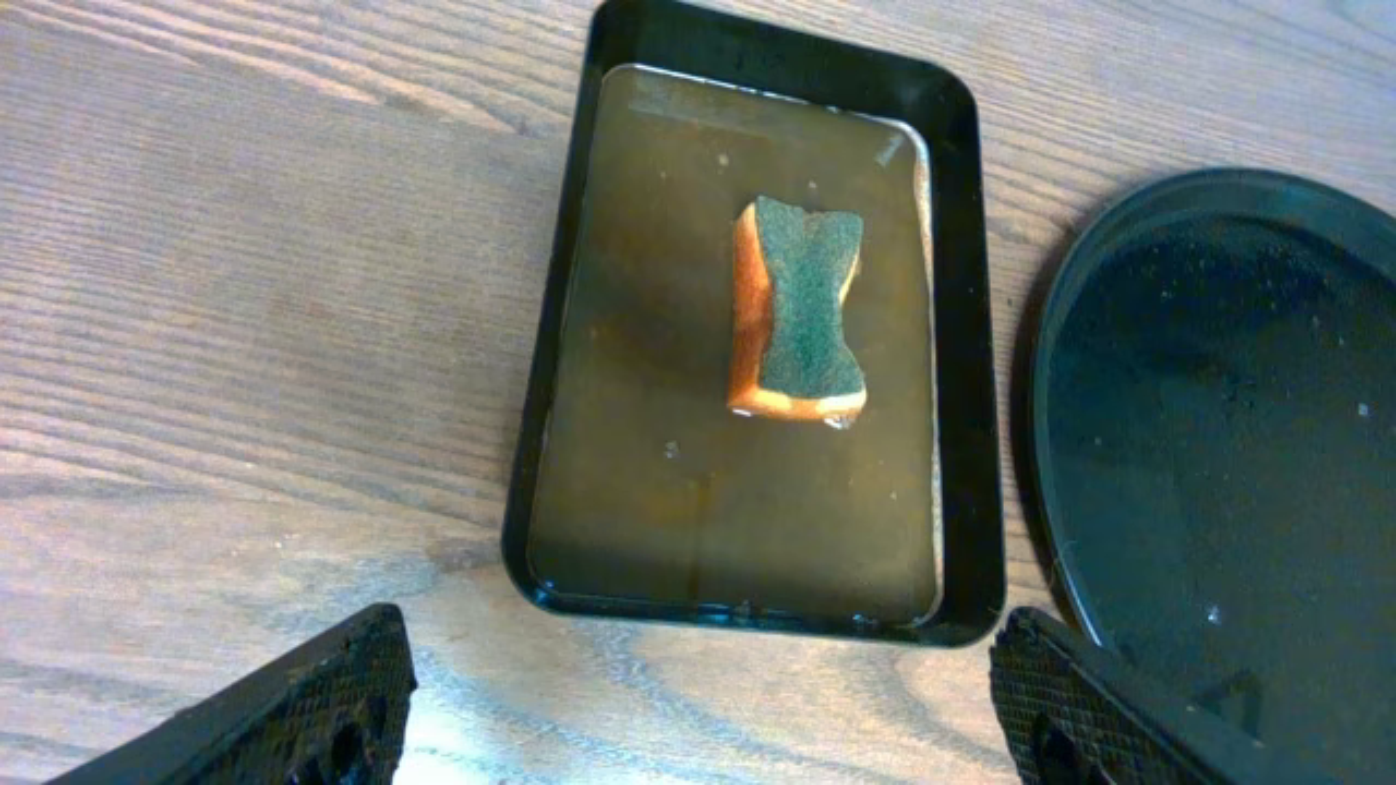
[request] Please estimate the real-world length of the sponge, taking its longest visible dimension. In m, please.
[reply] 0.091 metres
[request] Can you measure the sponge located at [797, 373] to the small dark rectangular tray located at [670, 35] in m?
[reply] 0.175 metres
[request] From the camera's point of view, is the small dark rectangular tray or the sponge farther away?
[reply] The small dark rectangular tray
